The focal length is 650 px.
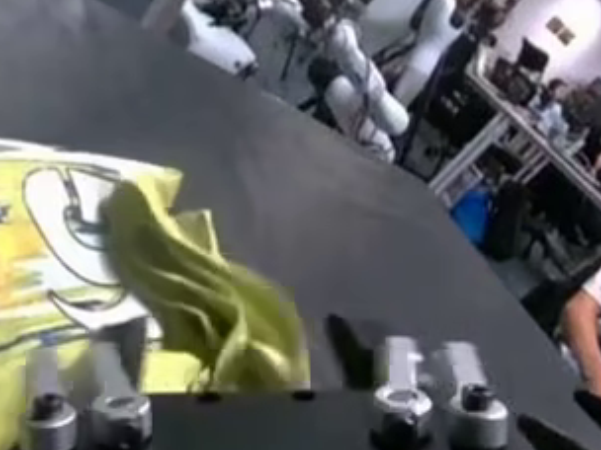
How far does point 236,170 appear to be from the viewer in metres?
0.477

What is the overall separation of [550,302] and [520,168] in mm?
2804

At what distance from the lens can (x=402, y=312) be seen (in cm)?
50.0

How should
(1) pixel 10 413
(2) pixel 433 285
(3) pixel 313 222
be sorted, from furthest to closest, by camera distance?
1. (2) pixel 433 285
2. (3) pixel 313 222
3. (1) pixel 10 413

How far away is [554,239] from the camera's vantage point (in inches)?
167.41

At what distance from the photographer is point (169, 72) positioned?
20.68 inches

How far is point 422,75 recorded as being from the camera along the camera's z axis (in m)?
1.932

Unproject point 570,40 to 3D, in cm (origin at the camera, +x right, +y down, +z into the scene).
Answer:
(239.5, -166.8, 605.4)

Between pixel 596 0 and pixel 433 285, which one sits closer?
pixel 433 285

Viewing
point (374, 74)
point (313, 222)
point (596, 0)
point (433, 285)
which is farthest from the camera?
point (596, 0)

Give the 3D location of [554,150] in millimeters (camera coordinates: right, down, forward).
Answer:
(1209, -365, 3290)

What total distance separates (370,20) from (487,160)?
2.460m

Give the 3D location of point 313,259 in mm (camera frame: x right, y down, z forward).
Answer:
(7, 23, 461)

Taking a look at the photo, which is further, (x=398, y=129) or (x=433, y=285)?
(x=398, y=129)

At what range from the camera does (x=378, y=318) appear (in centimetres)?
46.7

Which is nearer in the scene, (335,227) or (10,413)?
(10,413)

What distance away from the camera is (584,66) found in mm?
6091

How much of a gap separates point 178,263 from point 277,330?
0.056m

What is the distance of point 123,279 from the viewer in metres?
0.292

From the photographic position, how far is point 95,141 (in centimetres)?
37.0

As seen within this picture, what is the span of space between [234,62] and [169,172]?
2597 mm

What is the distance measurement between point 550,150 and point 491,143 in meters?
0.683

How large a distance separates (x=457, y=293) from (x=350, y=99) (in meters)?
1.512
